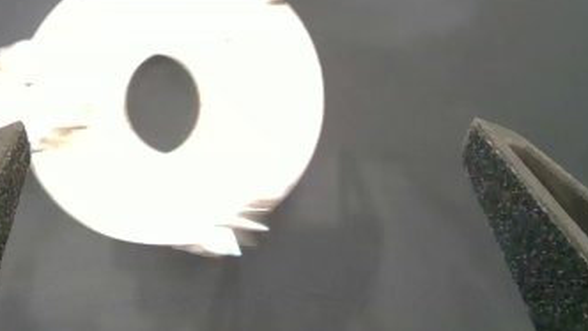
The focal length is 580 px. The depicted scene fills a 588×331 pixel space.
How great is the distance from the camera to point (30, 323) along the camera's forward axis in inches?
11.27

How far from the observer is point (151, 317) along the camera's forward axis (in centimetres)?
29.0

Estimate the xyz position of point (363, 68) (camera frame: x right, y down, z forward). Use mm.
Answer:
(32, -47, 289)

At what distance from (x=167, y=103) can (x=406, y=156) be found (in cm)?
11.9

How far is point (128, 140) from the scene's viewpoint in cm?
27.8

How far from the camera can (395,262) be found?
29.4cm

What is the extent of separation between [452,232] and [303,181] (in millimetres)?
75

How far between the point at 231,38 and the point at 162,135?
58mm

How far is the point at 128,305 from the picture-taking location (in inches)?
11.36

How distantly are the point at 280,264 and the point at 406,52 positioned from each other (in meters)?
0.120

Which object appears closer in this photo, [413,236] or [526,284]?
[526,284]

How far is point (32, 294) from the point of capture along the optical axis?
0.285 meters

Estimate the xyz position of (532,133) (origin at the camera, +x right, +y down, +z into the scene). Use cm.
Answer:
(11.0, -1.5, 29.5)

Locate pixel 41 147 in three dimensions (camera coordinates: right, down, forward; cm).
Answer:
(-12.8, -0.9, 27.4)

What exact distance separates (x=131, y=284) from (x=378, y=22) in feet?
0.588

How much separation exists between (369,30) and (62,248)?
7.46 inches

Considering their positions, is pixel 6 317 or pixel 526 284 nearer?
pixel 526 284

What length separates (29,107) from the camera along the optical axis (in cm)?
27.5

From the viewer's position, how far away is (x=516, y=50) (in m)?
0.292

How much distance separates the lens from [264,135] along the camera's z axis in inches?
11.03
